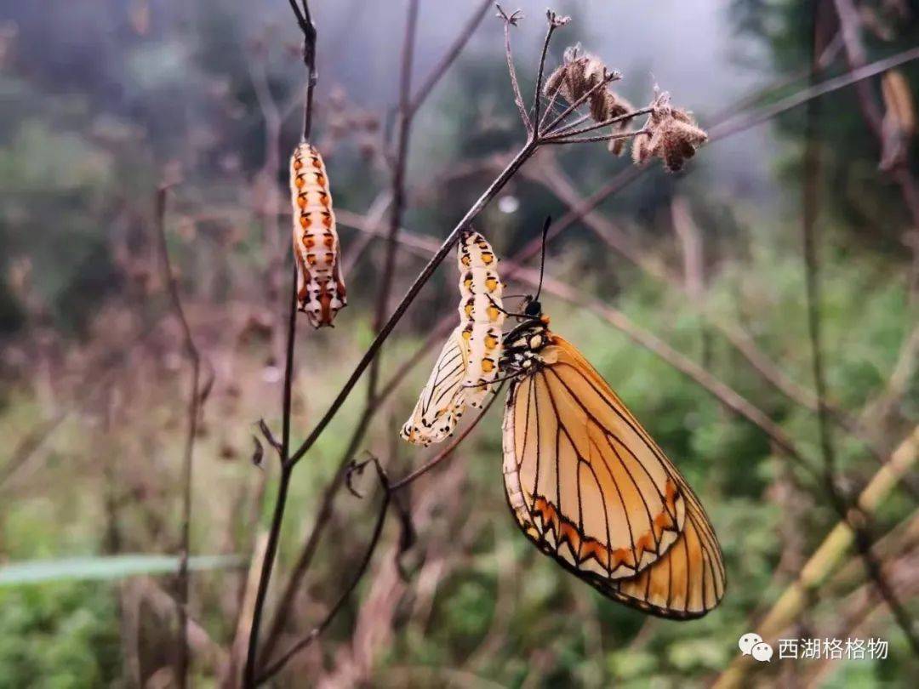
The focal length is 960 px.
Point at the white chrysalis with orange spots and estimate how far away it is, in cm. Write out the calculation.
Position in the image: (464, 348)
Opposite edges: (435, 442), (490, 245)
Size in pixels = √((490 − 435)² + (442 − 245)²) = 205 px
True size ≈ 2.6 cm
Depth = focal length × true size ÷ size in pixels = 960 × 2.6 ÷ 205 = 12.2 cm
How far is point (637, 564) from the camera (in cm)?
17.4
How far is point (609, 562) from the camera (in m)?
0.171
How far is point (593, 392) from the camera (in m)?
0.177
